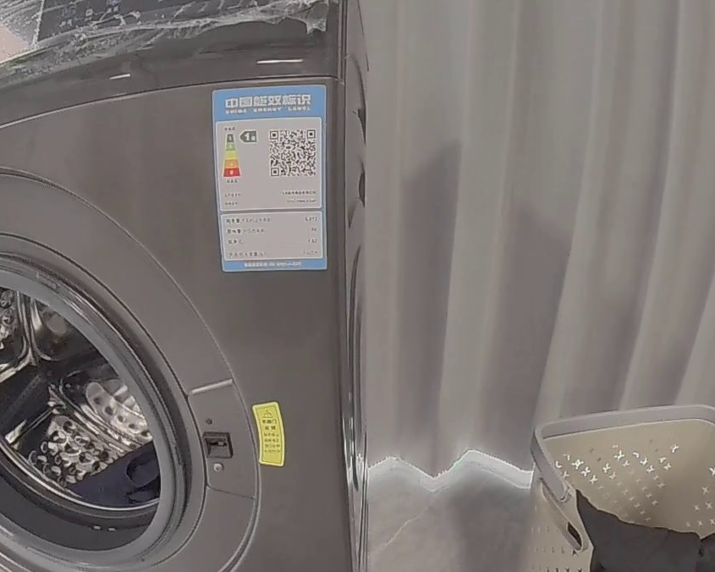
The washer @ column 274, row 420 sits 0.31m from the camera.
The distance of the washer @ column 274, row 420 from the drum @ column 54, row 410 is about 0.57m.
The distance from the camera to the spot at pixel column 321, row 11 is 0.24m.
From where the picture was taken, the drum @ column 54, row 410 is about 0.64m away.
The scene depth at the spot at pixel column 261, row 13 is 0.23m.
The spot at pixel column 635, row 368 has a depth from the camera of 0.84m.
Comparing the spot at pixel column 563, row 112 and the spot at pixel column 330, row 431, the more distant object is the spot at pixel column 563, row 112.
As for the spot at pixel column 458, row 296 and the spot at pixel column 217, row 208, the farther away is the spot at pixel column 458, row 296.
